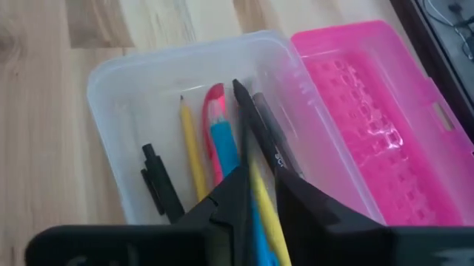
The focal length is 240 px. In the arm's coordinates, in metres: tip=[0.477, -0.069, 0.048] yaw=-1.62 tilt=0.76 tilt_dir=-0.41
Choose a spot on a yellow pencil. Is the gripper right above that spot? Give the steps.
Yellow pencil: at (261, 199)
Going straight down, the gripper lands at: (225, 190)
Error right in the image: about 0.018 m
Error up in the image: about -0.006 m
Image right, in the arm's axes = (cos(yaw), sin(yaw)) = (cos(-1.62), sin(-1.62)) = (-0.049, -0.999)
Image up, in the arm's axes = (-sin(yaw), cos(yaw)) = (0.999, -0.049)
Move = error right * image right + error up * image up = 0.018 * (-0.049, -0.999) + (-0.006) * (0.999, -0.049) = (-0.007, -0.018) m
New position = tip + move = (0.477, -0.069) + (-0.007, -0.018) = (0.470, -0.087) m
Length of the move = sqrt((-0.007)^2 + (-0.018)^2) = 0.019 m
Lined up (within 0.02 m)? 0.019 < 0.02, so yes
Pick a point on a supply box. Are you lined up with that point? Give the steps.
Supply box: at (119, 89)
Going straight down, the gripper lands at: (225, 190)
Error right in the image: about -0.072 m
Error up in the image: about 0.055 m
Image right, in the arm's axes = (cos(yaw), sin(yaw)) = (cos(-1.62), sin(-1.62)) = (-0.049, -0.999)
Image up, in the arm's axes = (-sin(yaw), cos(yaw)) = (0.999, -0.049)
Move = error right * image right + error up * image up = -0.072 * (-0.049, -0.999) + 0.055 * (0.999, -0.049) = (0.058, 0.069) m
New position = tip + move = (0.477, -0.069) + (0.058, 0.069) = (0.535, 0.000) m
Length of the move = sqrt(0.058^2 + 0.069^2) = 0.090 m
Lined up (within 0.02 m)? 0.090 >= 0.02, so no
